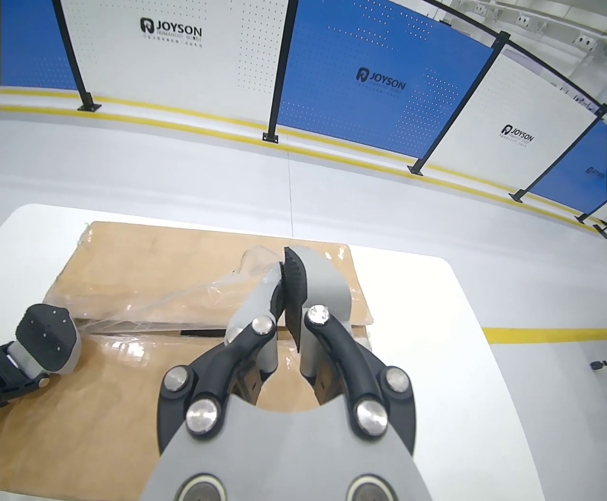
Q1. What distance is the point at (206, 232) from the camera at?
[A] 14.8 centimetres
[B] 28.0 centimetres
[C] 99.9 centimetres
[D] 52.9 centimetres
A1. B

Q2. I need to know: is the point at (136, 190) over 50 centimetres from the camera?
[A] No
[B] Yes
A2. B

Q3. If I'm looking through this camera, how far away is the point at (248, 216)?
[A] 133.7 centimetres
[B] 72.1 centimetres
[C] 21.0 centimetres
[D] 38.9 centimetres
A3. A

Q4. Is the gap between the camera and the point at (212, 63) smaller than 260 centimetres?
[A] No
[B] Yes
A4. B

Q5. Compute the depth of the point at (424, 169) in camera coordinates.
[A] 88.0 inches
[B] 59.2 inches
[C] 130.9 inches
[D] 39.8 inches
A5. A

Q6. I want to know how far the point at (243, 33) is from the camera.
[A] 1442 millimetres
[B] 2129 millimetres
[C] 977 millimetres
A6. A

